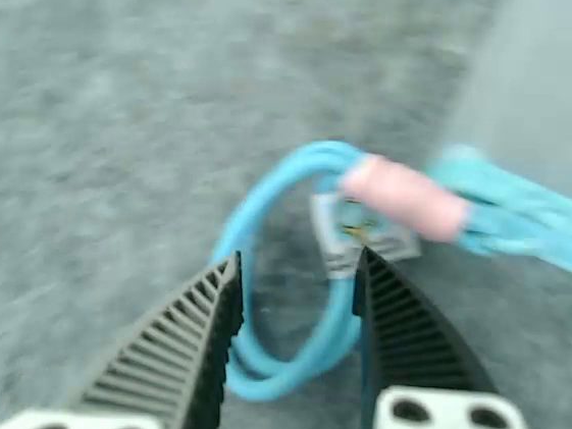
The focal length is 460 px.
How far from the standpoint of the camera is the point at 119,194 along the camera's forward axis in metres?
0.148

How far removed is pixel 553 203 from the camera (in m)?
0.117

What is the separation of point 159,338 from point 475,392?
6.1cm

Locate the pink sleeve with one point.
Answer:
(404, 199)

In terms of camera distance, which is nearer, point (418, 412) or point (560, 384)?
point (418, 412)

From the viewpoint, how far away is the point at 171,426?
0.076m

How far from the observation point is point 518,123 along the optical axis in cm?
14.7

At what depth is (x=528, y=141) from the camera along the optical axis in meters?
0.145

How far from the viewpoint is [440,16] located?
0.155 meters

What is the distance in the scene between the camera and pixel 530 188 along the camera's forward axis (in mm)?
119

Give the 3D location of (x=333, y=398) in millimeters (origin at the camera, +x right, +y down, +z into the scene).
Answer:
(14, 54, 135)

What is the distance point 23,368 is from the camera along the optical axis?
5.48 inches

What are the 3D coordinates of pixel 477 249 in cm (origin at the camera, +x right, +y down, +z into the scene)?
(4.7, 0.9, 11.3)

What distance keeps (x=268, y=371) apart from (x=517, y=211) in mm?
81

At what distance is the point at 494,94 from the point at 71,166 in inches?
5.45

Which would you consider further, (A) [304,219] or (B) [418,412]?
(A) [304,219]

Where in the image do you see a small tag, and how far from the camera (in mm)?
(352,231), 141 mm
